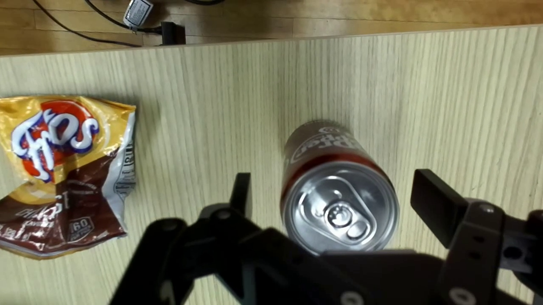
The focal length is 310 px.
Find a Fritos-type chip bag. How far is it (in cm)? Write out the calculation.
Pixel: (66, 132)
Edge pixels: (67, 96), (67, 253)
Size in pixels = 253 − 96 = 157 px
Real size ≈ 10.9 cm
Distance = focal length × real size / size in pixels = 310 × 10.9 / 157 = 21.5 cm
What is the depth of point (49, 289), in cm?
29.2
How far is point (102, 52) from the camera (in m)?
0.234
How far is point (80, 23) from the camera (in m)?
0.937
